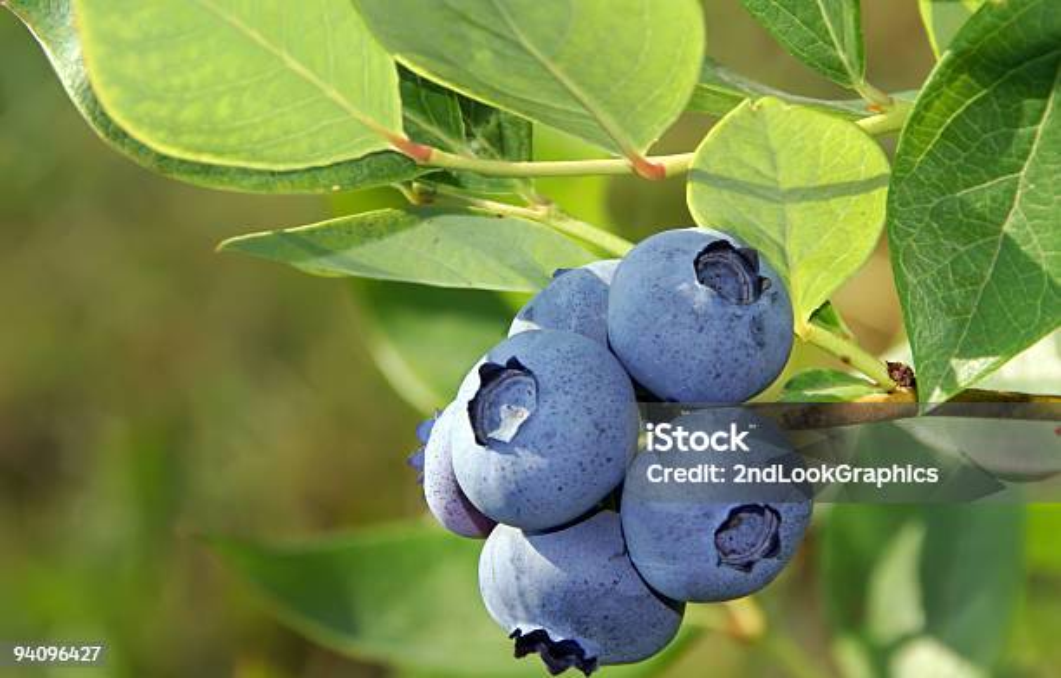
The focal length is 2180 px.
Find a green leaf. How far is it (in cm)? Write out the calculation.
Position in the image: (422, 250)
Edge pixels: (224, 243), (592, 257)
Apparent span = sqrt((592 - 224)^2 + (257 - 243)^2) = 368 px
Real span: about 3.3 cm
Distance = focal length * real span / apparent span = 2180 * 3.3 / 368 = 19.5 cm
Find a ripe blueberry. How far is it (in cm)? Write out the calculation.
Position in the image: (543, 429)
Edge pixels: (498, 521), (588, 339)
Apparent span = sqrt((588 - 498)^2 + (521 - 339)^2) = 203 px
Real span: about 1.6 cm
Distance = focal length * real span / apparent span = 2180 * 1.6 / 203 = 17.2 cm
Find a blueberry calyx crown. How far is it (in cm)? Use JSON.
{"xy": [501, 401], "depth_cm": 16.9}
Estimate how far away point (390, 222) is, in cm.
19.2
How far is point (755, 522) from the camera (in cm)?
17.2
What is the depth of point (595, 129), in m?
0.179
